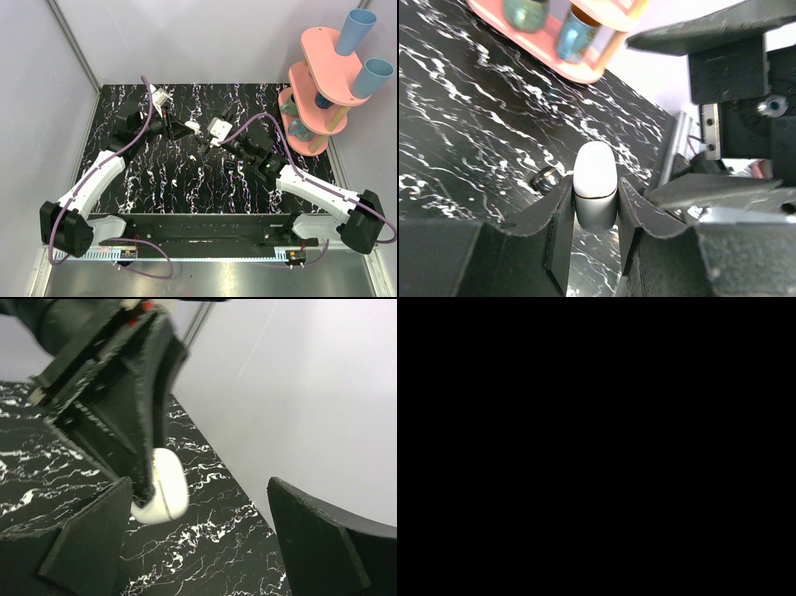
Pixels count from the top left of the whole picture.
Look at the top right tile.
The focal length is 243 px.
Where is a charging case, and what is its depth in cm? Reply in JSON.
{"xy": [594, 161], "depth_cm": 12.6}
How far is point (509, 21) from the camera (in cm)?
55.7
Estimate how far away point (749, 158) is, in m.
0.179
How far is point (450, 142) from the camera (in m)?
0.412
